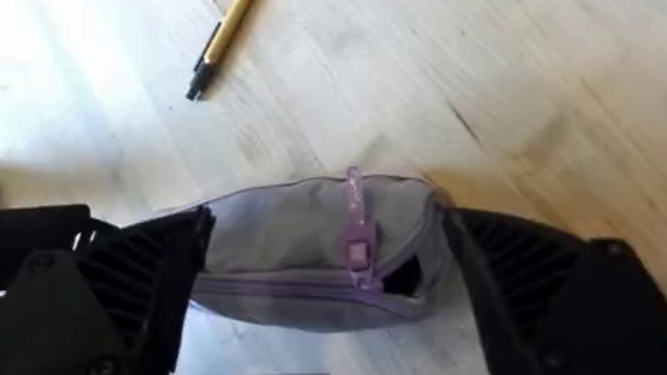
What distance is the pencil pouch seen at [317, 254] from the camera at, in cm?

approximately 25.8 cm

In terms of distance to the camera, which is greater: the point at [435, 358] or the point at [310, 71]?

the point at [310, 71]

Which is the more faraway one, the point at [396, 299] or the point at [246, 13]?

the point at [246, 13]

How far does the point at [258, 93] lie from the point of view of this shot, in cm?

approximately 38.6 cm

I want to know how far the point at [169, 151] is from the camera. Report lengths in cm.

approximately 41.2 cm

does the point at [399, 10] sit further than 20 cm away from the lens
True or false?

true

